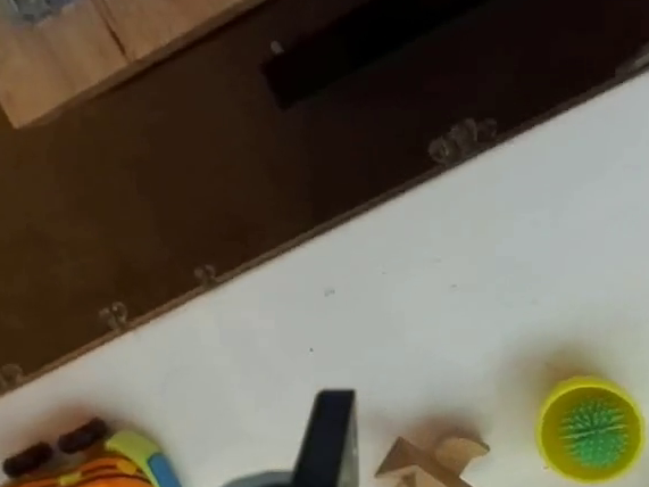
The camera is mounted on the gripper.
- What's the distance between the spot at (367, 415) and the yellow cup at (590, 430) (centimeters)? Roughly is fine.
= 13
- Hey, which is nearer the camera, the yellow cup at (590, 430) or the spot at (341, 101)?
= yellow cup at (590, 430)
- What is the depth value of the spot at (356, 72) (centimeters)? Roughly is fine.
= 120
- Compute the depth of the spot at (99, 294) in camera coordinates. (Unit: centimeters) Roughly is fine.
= 139
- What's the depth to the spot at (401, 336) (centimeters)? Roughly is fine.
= 48
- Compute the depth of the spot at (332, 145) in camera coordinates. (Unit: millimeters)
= 1239
